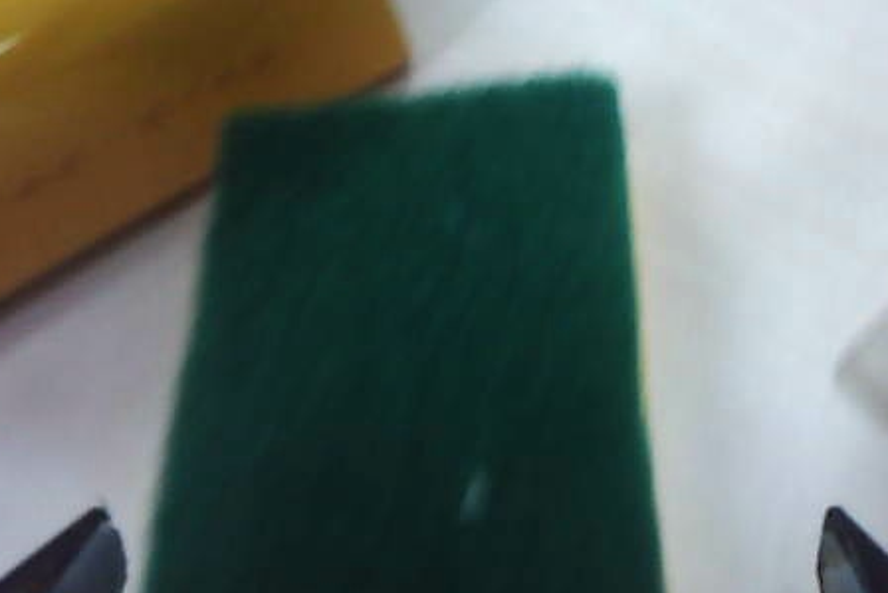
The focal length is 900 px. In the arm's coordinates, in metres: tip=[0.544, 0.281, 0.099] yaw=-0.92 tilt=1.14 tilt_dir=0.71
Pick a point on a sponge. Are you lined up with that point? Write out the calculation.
Sponge: at (409, 449)
Going straight down, the gripper lands at: (499, 554)
Error right in the image ≈ -0.013 m
Error up in the image ≈ 0.012 m
Image right, in the arm's axes = (cos(yaw), sin(yaw)) = (cos(-0.92), sin(-0.92)) = (0.606, -0.796)
Image up, in the arm's axes = (-sin(yaw), cos(yaw)) = (0.796, 0.606)
Move = error right × image right + error up × image up = -0.013 × (0.606, -0.796) + 0.012 × (0.796, 0.606) = (0.002, 0.018) m
New position = tip + move = (0.544, 0.281) + (0.002, 0.018) = (0.546, 0.299) m
Distance to move = √(0.002² + 0.018²) = 0.018 m
Lined up (within 0.02 m)? 0.018 < 0.02, so yes
